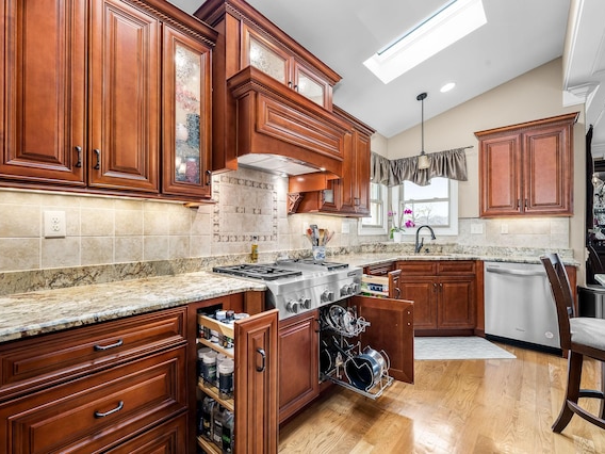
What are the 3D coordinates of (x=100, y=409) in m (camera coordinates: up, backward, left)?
(-0.67, -1.11, 0.74)

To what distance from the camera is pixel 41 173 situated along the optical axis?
3.94 feet

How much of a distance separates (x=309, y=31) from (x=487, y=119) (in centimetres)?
264

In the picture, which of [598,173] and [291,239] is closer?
[291,239]

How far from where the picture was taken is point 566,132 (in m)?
3.24

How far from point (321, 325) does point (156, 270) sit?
1129 mm

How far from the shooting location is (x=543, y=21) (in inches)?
112

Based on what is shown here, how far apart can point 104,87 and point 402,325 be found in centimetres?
214

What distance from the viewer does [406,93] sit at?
3.51 m

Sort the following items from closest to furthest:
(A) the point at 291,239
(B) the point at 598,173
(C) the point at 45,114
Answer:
(C) the point at 45,114 → (A) the point at 291,239 → (B) the point at 598,173

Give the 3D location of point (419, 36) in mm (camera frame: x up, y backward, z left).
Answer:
(1851, -3007, -1130)

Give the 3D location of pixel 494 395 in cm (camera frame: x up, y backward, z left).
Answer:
(-122, -225, -139)

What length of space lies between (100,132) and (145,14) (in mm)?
683

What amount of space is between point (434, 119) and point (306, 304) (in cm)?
346

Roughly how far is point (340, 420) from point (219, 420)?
0.92 m

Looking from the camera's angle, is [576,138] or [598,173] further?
[598,173]

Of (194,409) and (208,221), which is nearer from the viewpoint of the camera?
(194,409)

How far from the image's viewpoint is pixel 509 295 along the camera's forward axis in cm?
323

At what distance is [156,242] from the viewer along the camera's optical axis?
6.05ft

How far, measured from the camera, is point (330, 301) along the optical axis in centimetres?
203

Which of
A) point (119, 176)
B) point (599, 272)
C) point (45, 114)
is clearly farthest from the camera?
point (599, 272)

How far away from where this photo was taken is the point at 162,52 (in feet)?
5.27

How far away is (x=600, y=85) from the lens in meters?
2.99
